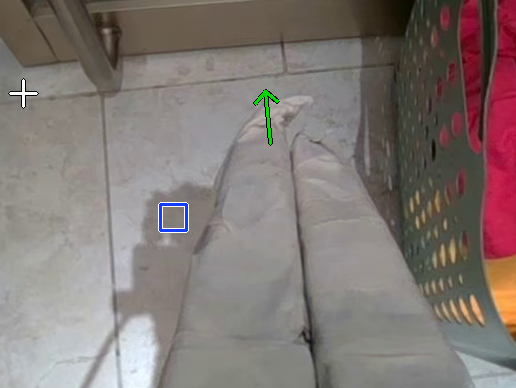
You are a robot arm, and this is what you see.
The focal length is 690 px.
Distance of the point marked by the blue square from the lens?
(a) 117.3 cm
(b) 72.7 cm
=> b
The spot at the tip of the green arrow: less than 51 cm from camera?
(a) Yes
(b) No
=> b
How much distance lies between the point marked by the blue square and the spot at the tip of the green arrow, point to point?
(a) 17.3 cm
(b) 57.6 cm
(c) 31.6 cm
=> a
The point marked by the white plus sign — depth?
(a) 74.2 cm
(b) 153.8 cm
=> a
